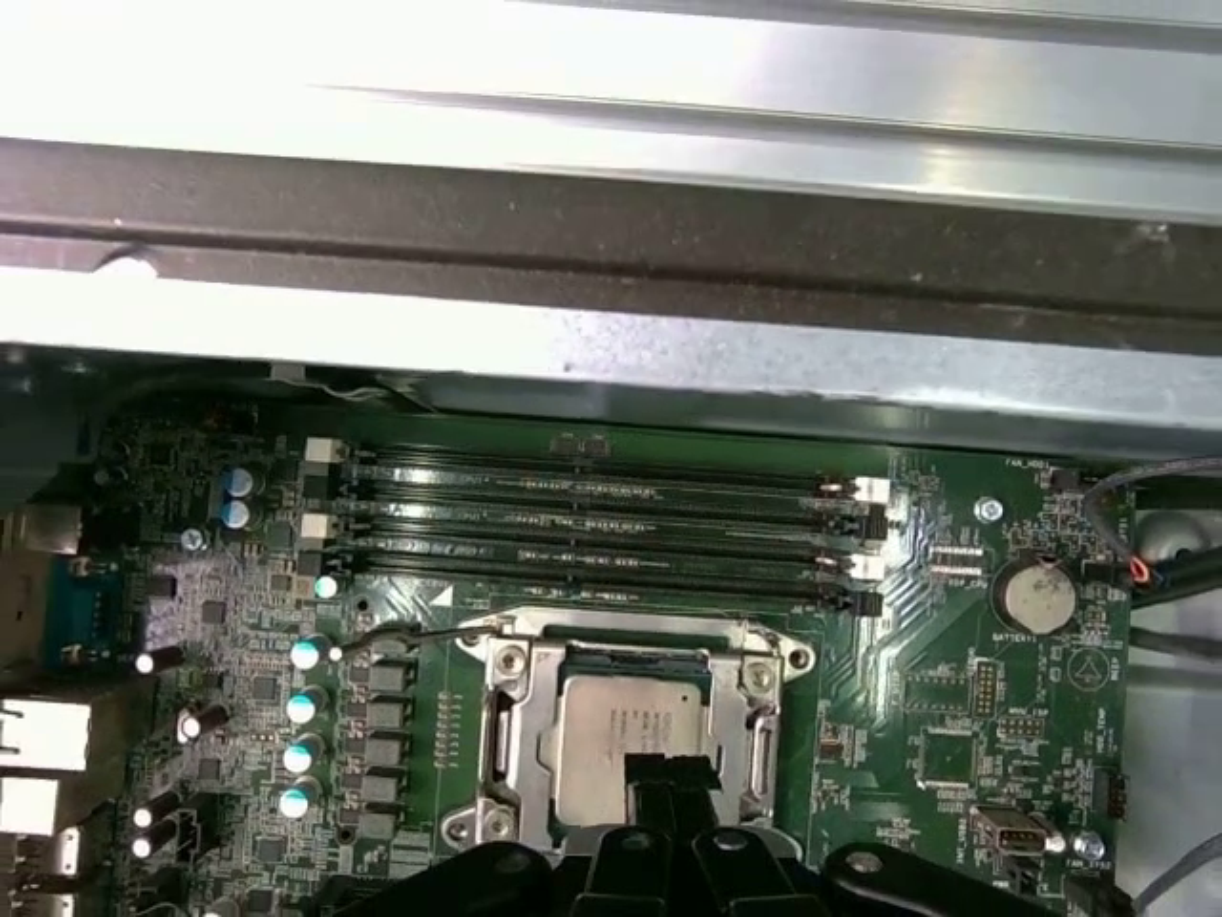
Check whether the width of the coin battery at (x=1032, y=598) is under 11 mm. Nope.
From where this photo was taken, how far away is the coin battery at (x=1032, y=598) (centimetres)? 21.1 cm.
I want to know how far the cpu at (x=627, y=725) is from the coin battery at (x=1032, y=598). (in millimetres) 119 mm.
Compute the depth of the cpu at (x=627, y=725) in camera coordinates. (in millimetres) 208 mm.
